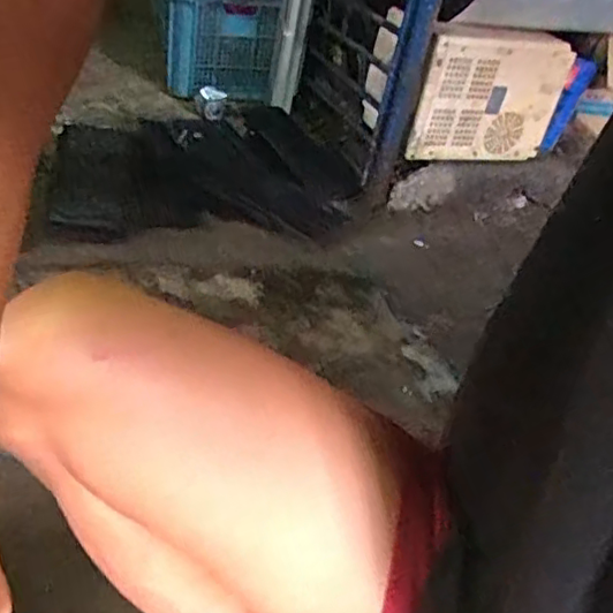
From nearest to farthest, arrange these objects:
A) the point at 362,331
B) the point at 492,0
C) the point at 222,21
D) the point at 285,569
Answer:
1. the point at 285,569
2. the point at 362,331
3. the point at 492,0
4. the point at 222,21

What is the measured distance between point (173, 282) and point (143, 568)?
87.9 cm

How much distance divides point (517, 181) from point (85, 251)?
1034 millimetres

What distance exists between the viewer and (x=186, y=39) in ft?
6.155

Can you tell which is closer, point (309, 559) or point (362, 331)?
point (309, 559)

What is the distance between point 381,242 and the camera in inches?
60.31

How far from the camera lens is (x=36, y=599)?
2.223 ft

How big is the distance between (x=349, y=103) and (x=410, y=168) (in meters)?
0.290

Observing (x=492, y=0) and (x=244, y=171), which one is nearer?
(x=492, y=0)

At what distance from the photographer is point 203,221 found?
4.735 feet

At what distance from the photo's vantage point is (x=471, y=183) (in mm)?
1650

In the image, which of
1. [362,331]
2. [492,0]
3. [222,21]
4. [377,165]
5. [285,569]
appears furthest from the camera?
[222,21]

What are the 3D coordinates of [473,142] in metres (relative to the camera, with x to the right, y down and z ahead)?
(0.377, -0.373, 1.601)

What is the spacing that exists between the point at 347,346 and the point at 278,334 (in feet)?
0.393

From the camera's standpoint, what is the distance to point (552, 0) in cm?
145.3

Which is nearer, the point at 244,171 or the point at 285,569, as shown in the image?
the point at 285,569

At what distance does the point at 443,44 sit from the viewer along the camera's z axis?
1.428m

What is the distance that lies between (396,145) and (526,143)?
33.1cm

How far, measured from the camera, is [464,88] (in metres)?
1.500

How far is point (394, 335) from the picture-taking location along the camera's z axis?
48.18 inches

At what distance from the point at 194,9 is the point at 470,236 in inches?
37.30

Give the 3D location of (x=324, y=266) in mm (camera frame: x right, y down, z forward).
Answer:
(36, -83, 1441)

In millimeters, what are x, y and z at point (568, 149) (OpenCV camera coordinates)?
(637, -382, 1734)
